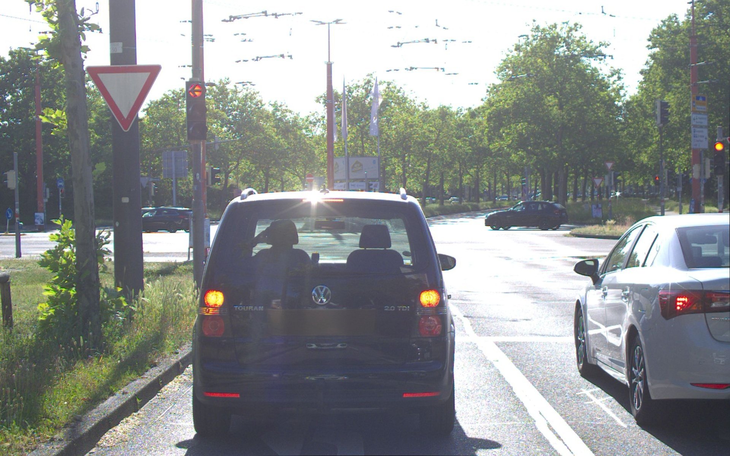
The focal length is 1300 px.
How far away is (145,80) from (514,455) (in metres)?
7.90

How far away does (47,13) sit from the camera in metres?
12.2

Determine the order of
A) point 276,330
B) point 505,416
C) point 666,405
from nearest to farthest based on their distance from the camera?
point 276,330 → point 666,405 → point 505,416

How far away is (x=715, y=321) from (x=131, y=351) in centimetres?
592

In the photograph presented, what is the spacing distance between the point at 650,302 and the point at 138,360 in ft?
15.8

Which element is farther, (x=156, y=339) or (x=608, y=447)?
(x=156, y=339)

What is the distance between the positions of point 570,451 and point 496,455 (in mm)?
473

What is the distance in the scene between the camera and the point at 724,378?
26.6ft

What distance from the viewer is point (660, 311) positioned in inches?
342

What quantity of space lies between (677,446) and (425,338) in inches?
72.4

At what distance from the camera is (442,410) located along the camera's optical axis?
26.7 feet

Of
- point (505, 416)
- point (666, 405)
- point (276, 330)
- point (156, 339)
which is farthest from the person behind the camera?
point (156, 339)

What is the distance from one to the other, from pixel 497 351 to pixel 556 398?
141 inches

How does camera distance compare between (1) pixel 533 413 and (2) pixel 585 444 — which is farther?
(1) pixel 533 413

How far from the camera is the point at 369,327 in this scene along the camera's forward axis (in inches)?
318

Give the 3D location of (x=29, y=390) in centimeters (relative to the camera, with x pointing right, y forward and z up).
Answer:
(-232, 908, -116)

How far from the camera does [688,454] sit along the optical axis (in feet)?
26.6

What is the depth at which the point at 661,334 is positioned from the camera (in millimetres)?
8703

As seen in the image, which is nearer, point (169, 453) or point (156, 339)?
point (169, 453)

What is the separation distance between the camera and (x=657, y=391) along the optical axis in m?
8.61

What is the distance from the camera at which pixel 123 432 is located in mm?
8643

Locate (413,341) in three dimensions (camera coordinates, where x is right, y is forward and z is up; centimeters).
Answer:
(31, 798, -72)

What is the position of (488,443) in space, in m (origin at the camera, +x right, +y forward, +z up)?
(0.82, 8.49, -1.42)
